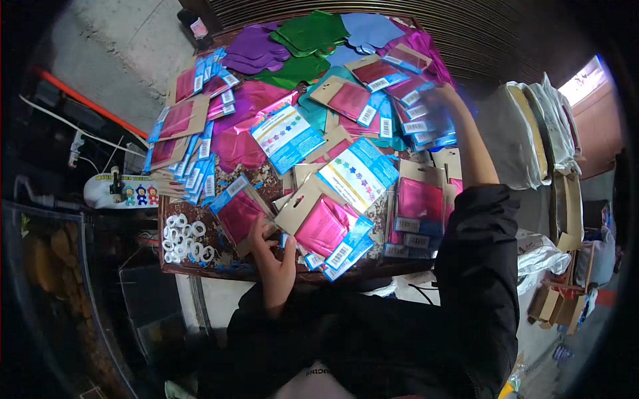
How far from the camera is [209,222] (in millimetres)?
444

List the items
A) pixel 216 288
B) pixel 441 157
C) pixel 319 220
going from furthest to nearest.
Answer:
1. pixel 216 288
2. pixel 441 157
3. pixel 319 220

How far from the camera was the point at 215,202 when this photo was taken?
1.451ft

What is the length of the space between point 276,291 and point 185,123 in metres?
0.40

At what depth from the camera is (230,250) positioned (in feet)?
1.41

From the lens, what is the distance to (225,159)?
0.45 metres

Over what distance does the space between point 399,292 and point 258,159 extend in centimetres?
103.7

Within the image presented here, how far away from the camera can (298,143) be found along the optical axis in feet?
1.38

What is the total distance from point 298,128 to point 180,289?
47.15 inches

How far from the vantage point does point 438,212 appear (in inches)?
14.82

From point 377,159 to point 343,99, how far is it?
16.5cm

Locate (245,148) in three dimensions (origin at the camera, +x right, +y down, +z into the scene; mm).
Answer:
(-162, -119, 453)

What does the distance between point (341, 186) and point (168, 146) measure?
393 mm

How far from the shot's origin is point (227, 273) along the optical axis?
41.9 centimetres

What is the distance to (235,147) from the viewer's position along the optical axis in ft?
1.48

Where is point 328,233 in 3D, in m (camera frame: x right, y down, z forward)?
(0.025, 0.064, 0.371)

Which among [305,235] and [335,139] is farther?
[335,139]

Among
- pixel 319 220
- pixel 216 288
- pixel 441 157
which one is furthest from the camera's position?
pixel 216 288

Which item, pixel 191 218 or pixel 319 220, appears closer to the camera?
pixel 319 220

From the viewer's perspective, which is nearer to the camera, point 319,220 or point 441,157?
point 319,220

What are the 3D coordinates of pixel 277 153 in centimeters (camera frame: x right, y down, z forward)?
(-7.9, -9.6, 42.5)

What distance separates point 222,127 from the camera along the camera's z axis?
0.46 m

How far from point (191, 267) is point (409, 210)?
1.719 ft
